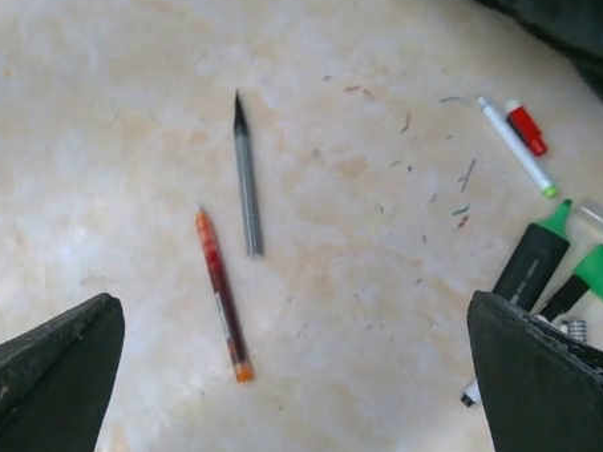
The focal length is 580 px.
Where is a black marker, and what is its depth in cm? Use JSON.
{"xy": [543, 245], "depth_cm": 35.3}
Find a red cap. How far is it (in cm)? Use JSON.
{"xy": [519, 117], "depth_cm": 37.7}
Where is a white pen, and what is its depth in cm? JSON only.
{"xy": [547, 188], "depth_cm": 37.0}
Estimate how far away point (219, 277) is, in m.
0.38
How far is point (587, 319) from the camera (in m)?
0.35
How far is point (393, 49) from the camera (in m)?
0.41
